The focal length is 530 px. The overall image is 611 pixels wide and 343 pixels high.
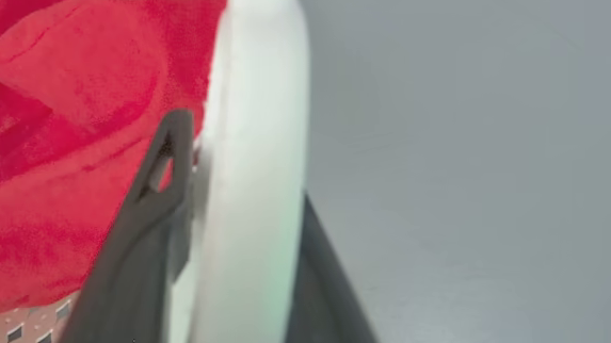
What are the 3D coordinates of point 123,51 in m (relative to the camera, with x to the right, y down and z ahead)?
(-0.060, -0.039, 0.163)

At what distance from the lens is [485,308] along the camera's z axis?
0.28 m

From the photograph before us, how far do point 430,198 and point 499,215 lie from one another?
0.03m

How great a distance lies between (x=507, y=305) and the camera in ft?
0.93

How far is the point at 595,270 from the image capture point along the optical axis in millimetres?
284

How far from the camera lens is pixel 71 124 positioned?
17.6cm

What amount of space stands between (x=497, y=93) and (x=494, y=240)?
7.1cm

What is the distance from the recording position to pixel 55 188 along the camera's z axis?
170 mm

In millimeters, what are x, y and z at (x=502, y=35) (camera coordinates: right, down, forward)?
(90, -64, 257)

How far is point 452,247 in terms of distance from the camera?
10.92 inches

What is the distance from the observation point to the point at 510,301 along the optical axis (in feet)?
0.93

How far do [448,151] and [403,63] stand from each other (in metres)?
0.05

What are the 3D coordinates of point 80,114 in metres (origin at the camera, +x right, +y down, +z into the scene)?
(-0.076, -0.018, 0.168)

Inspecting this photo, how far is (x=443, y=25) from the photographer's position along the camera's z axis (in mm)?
255

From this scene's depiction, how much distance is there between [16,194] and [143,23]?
7.4cm

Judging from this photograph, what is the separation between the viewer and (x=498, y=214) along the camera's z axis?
0.28 meters
